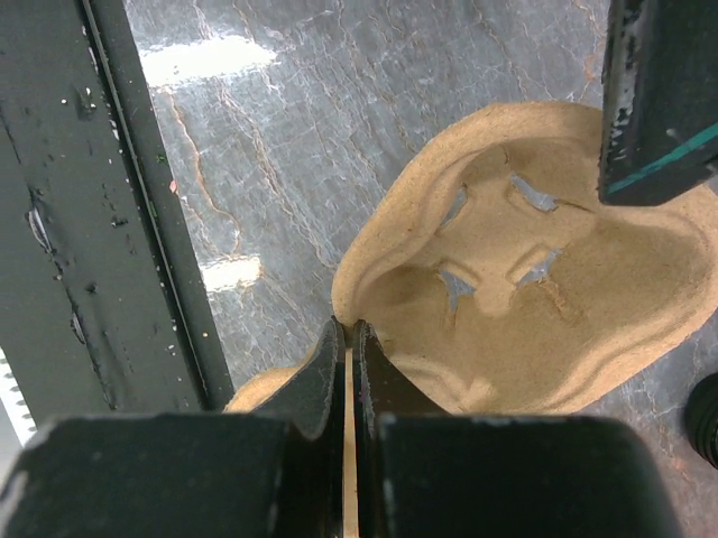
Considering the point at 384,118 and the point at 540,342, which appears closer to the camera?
the point at 540,342

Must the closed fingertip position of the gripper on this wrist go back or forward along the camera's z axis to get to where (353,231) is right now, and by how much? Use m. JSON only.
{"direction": "forward", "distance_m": 0.163}

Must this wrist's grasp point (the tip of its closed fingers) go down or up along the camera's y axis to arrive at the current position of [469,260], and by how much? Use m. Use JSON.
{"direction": "up", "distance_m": 0.024}

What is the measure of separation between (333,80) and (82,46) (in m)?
0.153

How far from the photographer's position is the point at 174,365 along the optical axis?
12.47 inches

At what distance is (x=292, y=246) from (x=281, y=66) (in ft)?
0.385

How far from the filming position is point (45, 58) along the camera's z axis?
0.261 m

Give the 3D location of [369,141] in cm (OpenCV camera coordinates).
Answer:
(0.9, -8.7, 29.9)

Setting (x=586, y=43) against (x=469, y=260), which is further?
(x=586, y=43)

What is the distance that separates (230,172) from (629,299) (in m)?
0.241

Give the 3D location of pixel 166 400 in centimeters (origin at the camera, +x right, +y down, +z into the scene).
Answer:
(-14.0, 9.6, 32.1)

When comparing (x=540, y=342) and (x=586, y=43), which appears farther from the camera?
(x=586, y=43)

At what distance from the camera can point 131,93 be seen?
27.4 cm

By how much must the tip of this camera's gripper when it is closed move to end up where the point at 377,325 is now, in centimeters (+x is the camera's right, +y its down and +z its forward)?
(0.9, -0.2, 0.3)

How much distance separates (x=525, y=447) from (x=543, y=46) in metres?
0.336

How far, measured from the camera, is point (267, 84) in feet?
0.925

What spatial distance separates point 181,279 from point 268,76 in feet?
0.488

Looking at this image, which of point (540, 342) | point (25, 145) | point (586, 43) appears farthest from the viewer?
point (586, 43)

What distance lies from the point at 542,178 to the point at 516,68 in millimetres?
217

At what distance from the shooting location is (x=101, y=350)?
305mm

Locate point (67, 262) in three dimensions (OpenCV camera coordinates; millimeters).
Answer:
(-192, -5, 288)

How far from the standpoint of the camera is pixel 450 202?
4.89 inches

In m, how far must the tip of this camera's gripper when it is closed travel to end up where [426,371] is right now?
0.030

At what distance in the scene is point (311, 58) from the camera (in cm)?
28.2

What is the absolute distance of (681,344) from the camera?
0.375 m

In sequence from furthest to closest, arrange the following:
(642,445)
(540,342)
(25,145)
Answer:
(25,145) → (540,342) → (642,445)

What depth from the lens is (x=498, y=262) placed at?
151mm
